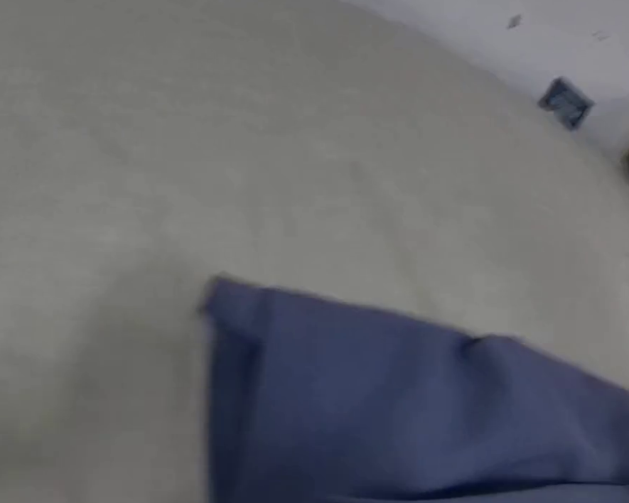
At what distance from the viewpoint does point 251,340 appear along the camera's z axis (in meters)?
0.145

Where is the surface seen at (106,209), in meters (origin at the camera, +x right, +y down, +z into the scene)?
(-0.104, -0.026, 0.190)

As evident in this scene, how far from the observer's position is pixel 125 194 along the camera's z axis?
0.201m

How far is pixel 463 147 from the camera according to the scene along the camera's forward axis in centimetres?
38.1

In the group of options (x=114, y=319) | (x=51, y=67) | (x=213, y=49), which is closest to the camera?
(x=114, y=319)

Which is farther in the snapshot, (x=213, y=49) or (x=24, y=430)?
(x=213, y=49)

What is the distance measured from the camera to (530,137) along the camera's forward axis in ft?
1.722

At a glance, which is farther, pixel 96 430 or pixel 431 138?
pixel 431 138

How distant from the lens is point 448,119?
418 millimetres

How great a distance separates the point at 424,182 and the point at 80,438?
27.8 cm

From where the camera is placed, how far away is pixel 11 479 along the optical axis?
3.98 inches

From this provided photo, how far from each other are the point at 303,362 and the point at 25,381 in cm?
11.1

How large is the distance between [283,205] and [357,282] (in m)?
0.061

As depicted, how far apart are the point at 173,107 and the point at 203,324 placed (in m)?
0.174

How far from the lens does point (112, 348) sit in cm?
14.7

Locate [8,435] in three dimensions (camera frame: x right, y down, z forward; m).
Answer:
(-0.114, 0.066, 0.110)

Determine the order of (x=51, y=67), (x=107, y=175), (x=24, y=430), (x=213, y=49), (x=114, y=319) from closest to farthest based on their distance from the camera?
1. (x=24, y=430)
2. (x=114, y=319)
3. (x=107, y=175)
4. (x=51, y=67)
5. (x=213, y=49)

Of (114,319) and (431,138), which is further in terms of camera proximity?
(431,138)

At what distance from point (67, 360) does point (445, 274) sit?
0.695 ft

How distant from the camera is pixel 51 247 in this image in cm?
16.5

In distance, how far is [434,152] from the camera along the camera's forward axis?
1.134 feet

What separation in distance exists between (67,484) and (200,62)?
333 millimetres

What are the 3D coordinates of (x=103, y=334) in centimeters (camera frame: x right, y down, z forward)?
(-8.7, 3.2, 14.9)
